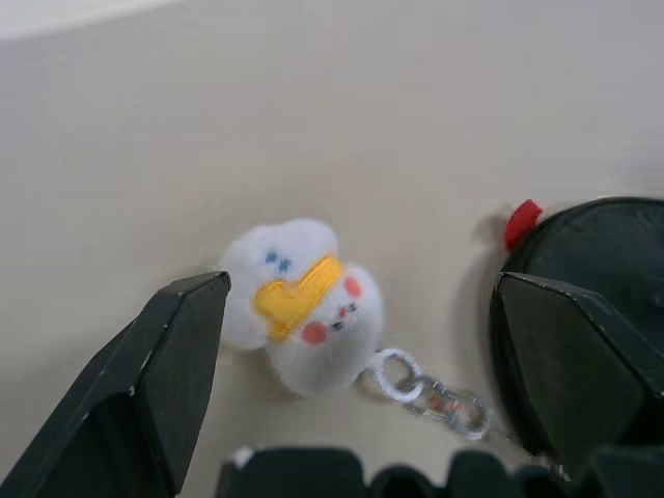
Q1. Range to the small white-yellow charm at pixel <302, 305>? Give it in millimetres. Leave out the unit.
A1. 151

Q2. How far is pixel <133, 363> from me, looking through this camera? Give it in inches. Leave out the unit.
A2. 2.5

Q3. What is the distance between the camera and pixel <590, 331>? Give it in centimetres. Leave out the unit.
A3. 7.0

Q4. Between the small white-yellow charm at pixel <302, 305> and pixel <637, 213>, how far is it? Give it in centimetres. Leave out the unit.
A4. 17.4

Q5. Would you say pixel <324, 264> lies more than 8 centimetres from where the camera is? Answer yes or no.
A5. Yes

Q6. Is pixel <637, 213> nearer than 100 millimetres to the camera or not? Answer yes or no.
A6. No

